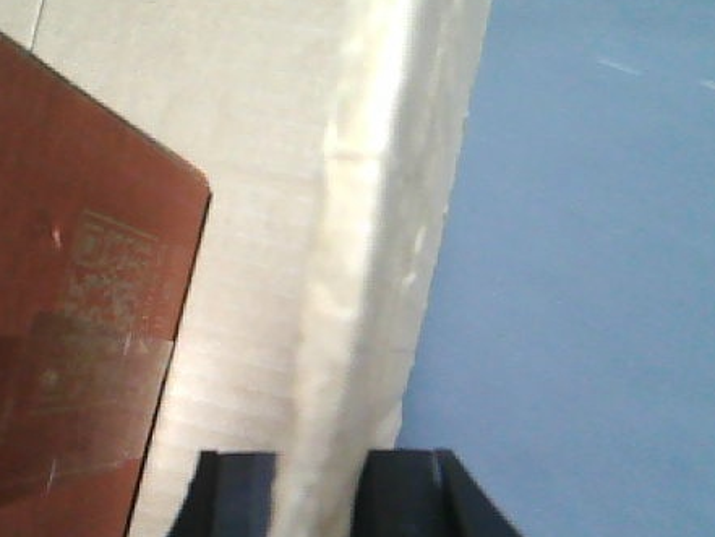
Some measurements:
> How far is the surface at <0, 354> from where the picture was taken?
[A] 14.1 inches
[B] 29.9 inches
[C] 6.7 inches
C
> Which is closer to the camera if you compare the frayed cardboard wall near <396, 172> and the surface at <219, 21>?
[A] the frayed cardboard wall near <396, 172>
[B] the surface at <219, 21>
A
> Check which of the surface at <232, 378> and the surface at <372, 81> is farther from the camera.
[A] the surface at <372, 81>
[B] the surface at <232, 378>
B
> Need to know the nearer one: the surface at <329, 268> or the surface at <222, 31>.
[A] the surface at <222, 31>
[B] the surface at <329, 268>
B
> From where this photo was taken, how far away is the surface at <443, 469>?
[A] 6.7 inches
[B] 4.1 inches
B
